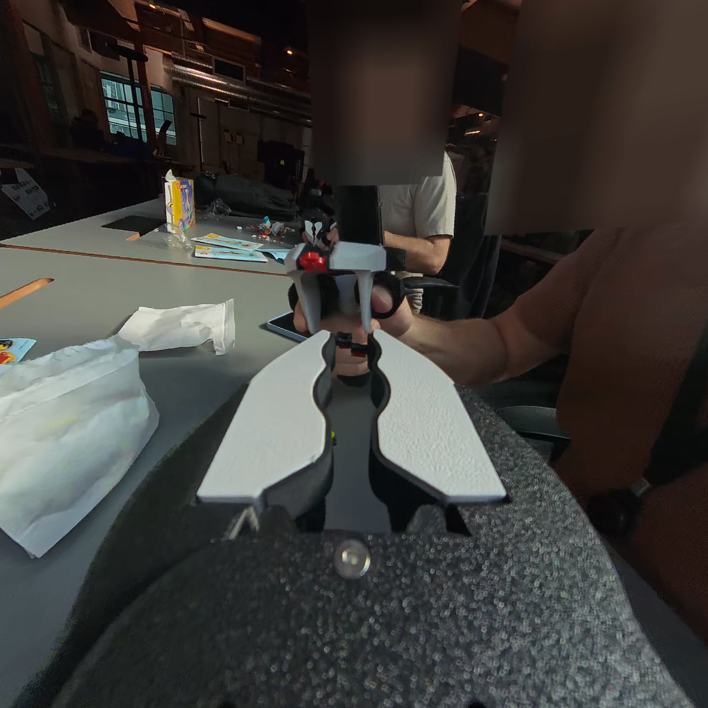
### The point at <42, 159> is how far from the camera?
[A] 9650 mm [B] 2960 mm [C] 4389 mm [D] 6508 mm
[B] 2960 mm

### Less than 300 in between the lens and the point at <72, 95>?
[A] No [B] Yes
[B] Yes

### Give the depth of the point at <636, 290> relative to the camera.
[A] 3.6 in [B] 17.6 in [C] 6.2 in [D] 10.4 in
[D] 10.4 in

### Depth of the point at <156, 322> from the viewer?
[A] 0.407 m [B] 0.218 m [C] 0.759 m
[A] 0.407 m

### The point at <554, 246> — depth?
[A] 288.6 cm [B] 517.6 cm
[A] 288.6 cm

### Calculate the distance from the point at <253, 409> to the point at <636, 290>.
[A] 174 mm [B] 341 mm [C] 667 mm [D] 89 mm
[B] 341 mm

